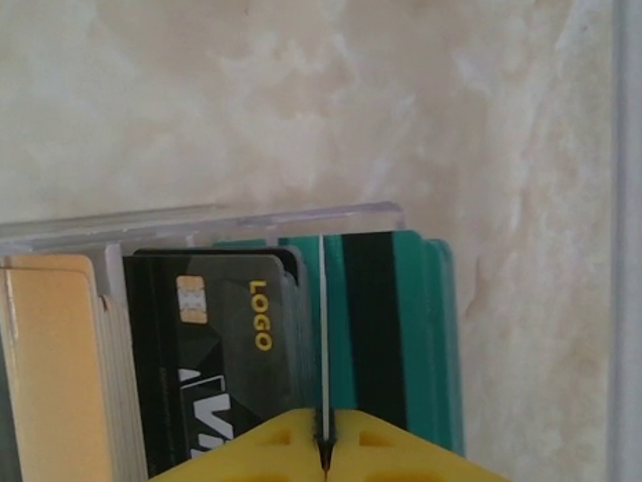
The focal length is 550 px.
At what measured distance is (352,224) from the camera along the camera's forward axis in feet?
0.669

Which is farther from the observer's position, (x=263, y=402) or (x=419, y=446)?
(x=263, y=402)

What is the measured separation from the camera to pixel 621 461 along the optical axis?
0.328 meters

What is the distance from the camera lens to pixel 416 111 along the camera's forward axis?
221 mm

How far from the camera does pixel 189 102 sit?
16.9cm

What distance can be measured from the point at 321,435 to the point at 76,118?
11.7cm

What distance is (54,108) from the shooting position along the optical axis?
0.148 metres

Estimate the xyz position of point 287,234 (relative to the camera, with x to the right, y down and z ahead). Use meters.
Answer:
(-0.011, -0.002, 0.189)

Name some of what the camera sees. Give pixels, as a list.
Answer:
- clear stand (159, 220)

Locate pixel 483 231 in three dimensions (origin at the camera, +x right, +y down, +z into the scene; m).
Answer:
(0.074, -0.004, 0.246)

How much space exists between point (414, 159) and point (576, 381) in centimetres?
16.4

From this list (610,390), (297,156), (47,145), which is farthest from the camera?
(610,390)

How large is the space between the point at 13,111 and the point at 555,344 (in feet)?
0.856

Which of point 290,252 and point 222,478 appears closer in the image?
point 222,478

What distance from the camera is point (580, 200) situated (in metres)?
0.289

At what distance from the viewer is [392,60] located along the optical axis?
0.699 ft

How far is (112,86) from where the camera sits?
0.512 feet

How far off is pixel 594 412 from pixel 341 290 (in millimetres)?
245
